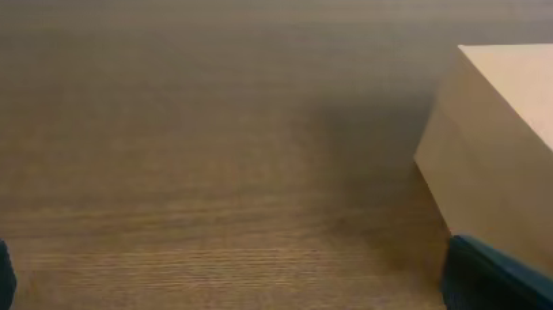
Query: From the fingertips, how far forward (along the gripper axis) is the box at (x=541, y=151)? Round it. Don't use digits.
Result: ten centimetres
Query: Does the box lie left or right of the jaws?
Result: right
